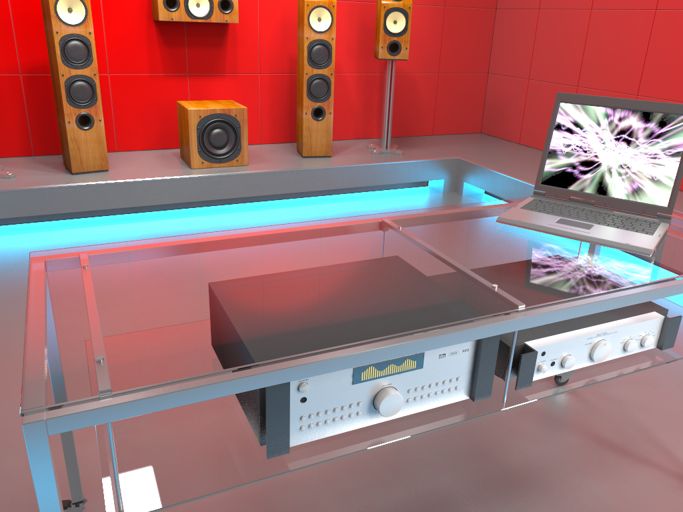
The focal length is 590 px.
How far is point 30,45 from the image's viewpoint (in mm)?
3540

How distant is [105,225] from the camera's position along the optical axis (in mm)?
3342

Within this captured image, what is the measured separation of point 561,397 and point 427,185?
8.67ft

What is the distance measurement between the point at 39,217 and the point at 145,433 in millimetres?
2788

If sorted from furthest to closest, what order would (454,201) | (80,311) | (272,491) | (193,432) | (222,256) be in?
1. (454,201)
2. (272,491)
3. (222,256)
4. (193,432)
5. (80,311)

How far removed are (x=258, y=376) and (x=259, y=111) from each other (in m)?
3.69

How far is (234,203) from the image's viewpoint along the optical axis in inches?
150

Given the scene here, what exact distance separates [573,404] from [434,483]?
0.63m

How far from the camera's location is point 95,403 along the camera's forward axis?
742 millimetres

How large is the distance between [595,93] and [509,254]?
329cm

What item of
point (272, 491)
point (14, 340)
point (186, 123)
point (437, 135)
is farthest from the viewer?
point (437, 135)

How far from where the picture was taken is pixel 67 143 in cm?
331

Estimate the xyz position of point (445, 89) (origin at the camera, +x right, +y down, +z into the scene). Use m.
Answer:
(0.86, -1.37, 4.86)

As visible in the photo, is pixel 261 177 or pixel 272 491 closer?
pixel 272 491

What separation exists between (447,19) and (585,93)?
1.25 metres

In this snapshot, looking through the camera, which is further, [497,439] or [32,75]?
[32,75]

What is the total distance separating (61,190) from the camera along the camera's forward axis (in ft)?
10.4

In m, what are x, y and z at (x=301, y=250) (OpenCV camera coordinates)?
(-0.08, -0.01, 1.21)

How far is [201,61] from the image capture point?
398 centimetres

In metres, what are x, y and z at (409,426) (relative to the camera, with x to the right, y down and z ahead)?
(0.12, 0.30, 1.03)

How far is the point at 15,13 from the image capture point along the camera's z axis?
3.45 m

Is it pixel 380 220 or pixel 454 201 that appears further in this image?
pixel 454 201

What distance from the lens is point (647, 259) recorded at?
1.24 meters
